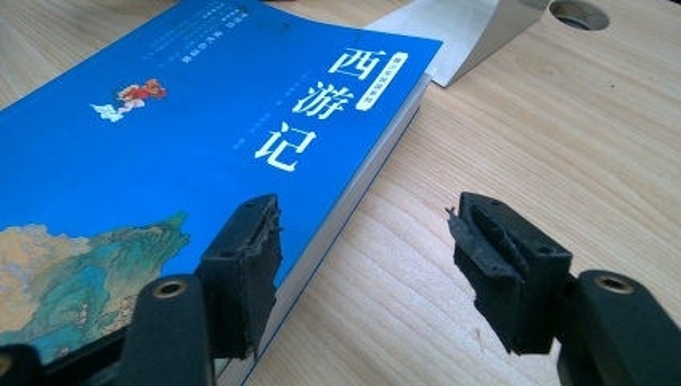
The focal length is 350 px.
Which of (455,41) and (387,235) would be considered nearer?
(387,235)

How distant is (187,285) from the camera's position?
0.07 metres

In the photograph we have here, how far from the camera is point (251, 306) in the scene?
72mm

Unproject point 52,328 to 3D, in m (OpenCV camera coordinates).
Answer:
(-0.095, 0.045, 0.114)

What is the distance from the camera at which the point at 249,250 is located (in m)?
0.07

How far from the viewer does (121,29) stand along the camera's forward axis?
25.8cm

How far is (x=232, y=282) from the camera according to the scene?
0.07m

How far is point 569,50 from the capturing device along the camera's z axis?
0.27 m

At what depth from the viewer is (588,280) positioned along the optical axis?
0.211 ft

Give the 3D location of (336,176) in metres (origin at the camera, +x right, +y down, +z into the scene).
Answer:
(-0.001, -0.007, 0.144)

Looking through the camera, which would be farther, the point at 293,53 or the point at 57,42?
the point at 57,42

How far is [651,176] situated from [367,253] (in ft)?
0.59

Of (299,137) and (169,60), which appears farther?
(169,60)

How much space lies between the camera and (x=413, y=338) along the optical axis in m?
0.15

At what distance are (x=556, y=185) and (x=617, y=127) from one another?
0.07 m

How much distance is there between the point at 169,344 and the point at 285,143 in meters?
0.11

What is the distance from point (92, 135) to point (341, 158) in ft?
0.38

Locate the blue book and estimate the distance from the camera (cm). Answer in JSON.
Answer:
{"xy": [185, 127], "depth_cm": 16.6}
